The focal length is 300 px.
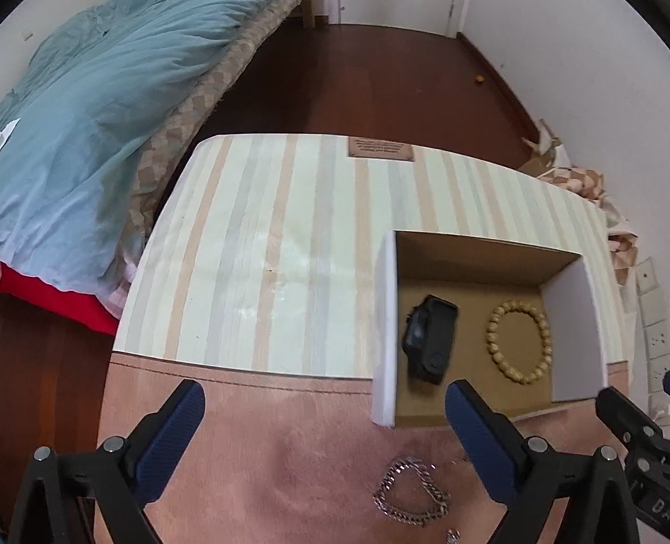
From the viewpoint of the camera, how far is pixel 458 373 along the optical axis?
213mm

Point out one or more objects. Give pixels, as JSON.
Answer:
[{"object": "black smart band", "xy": [430, 339]}, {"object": "silver chain bracelet", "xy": [410, 491]}, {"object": "wooden bead bracelet", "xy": [519, 342]}, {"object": "blue duvet", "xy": [80, 129]}, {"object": "open cardboard box", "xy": [384, 326]}]

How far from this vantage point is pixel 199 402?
0.306 ft

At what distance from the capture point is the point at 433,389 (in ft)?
0.685

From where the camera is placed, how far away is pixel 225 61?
456 millimetres

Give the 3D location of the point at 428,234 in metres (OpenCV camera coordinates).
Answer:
(0.061, -0.025, 0.187)

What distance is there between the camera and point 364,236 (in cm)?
26.7

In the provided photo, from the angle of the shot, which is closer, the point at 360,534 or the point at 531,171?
the point at 360,534

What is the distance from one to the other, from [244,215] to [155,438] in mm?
241

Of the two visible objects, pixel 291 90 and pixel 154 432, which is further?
pixel 291 90

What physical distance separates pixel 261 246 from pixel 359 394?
0.503 ft

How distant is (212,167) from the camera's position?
307 millimetres

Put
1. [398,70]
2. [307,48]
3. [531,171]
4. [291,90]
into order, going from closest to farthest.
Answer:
[531,171], [291,90], [398,70], [307,48]

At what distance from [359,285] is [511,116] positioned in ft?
4.772

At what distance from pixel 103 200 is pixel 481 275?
37.5 cm

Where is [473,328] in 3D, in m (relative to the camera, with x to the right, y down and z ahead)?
(0.118, 0.046, 0.229)

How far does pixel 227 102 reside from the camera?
109.3 cm

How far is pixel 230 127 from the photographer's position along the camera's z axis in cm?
101.1
